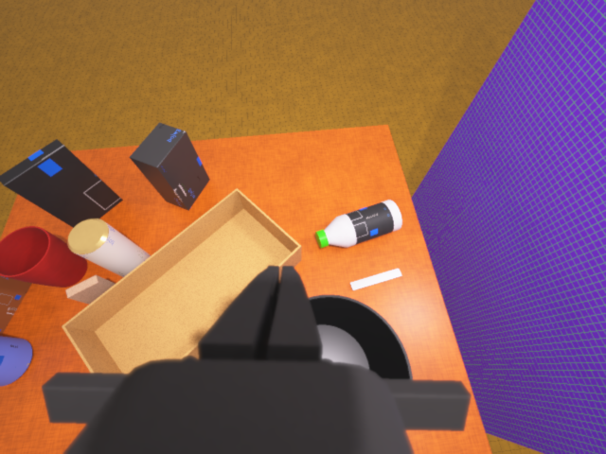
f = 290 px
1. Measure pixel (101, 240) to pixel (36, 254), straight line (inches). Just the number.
8
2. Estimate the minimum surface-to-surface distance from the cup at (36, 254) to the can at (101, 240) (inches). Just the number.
2
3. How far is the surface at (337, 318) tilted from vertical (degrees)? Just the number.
8
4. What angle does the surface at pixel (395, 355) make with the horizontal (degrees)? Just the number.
87
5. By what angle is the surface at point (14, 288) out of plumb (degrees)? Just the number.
0
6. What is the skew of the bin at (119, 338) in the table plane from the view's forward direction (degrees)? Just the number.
45
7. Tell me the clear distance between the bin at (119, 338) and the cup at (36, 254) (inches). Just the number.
3
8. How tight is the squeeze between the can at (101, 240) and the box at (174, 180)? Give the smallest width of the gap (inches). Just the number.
4
